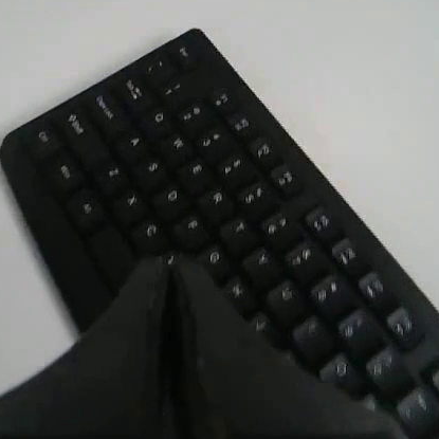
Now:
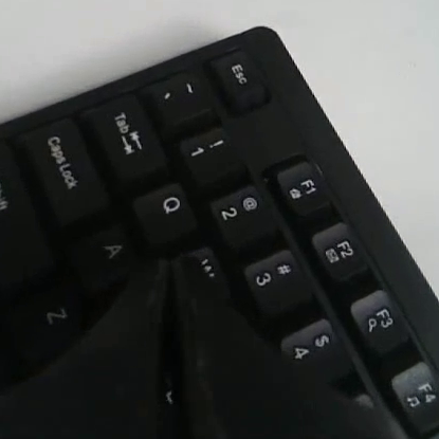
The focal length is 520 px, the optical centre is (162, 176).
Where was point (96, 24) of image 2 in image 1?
[109, 44]
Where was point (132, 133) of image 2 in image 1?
[136, 89]
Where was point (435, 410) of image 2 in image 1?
[294, 184]
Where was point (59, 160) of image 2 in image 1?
[103, 107]
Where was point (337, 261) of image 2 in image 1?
[242, 129]
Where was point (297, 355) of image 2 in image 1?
[227, 171]
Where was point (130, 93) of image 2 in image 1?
[132, 71]
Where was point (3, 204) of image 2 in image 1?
[81, 130]
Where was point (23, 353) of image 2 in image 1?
[102, 189]
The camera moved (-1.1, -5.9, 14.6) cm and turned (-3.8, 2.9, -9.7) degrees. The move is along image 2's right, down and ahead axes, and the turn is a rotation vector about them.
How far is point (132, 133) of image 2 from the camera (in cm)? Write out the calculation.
Match in image 1: (136, 89)
Lens distortion: small
Without the rotation = (136, 89) rotated by (3.8, -2.9, 9.7) degrees = (127, 47)
Disparity in y = 47 - 133 = -86 px
Pixels from centre = 47 - 176 = -129 px
Depth = (focal length * move down - pixels from centre * move ahead) / disparity = (520 * (-5.9) - (-129) * 14.6) / (-86) = (-3068 - (-1883.4)) / (-86) = -1184.6 / (-86) = 13.8 cm
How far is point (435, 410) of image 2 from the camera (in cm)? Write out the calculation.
Match in image 1: (294, 184)
Lens distortion: small
Without the rotation = (294, 184) rotated by (3.8, -2.9, 9.7) degrees = (266, 169)
Disparity in y = 169 - 410 = -241 px
Pixels from centre = 169 - 176 = -7 px
Depth = (focal length * move down - pixels from centre * move ahead) / disparity = (520 * (-5.9) - (-7) * 14.6) / (-241) = (-3068 - (-102.2)) / (-241) = -2965.8 / (-241) = 12.3 cm
